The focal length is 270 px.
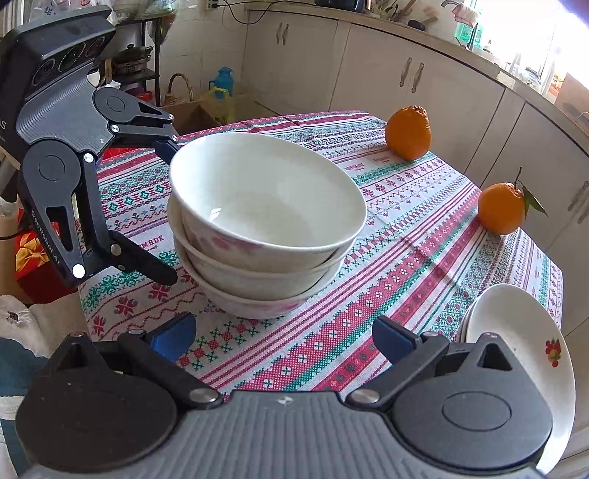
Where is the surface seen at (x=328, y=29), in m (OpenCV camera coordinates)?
(0.213, -1.096, 1.000)

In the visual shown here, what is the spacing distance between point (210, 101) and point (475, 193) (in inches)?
48.35

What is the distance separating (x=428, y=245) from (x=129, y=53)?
1.559m

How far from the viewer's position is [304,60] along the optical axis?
1.210 metres

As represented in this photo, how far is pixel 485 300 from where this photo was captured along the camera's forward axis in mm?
186

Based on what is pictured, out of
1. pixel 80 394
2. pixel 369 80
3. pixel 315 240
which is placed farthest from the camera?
pixel 369 80

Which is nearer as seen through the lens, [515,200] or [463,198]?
[515,200]

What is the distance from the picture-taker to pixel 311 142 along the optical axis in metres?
0.380

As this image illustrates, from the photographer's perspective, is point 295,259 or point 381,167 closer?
point 295,259

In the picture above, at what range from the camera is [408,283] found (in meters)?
0.235

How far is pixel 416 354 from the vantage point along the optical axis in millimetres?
78

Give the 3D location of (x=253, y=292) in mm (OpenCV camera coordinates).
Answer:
(-15, 19, 133)

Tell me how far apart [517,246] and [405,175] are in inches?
9.06

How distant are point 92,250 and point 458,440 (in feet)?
0.549

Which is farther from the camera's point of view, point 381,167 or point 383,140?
point 383,140

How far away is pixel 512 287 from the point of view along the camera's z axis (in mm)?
191

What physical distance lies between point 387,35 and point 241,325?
1.244m

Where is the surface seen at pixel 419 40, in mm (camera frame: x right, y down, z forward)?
(514, -815, 718)

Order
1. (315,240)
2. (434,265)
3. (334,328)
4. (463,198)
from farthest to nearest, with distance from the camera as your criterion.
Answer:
(463,198) → (434,265) → (334,328) → (315,240)

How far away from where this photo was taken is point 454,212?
1.100ft

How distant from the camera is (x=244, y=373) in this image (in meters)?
0.160

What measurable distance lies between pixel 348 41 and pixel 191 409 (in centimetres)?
140.9

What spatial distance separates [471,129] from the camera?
2.535 ft
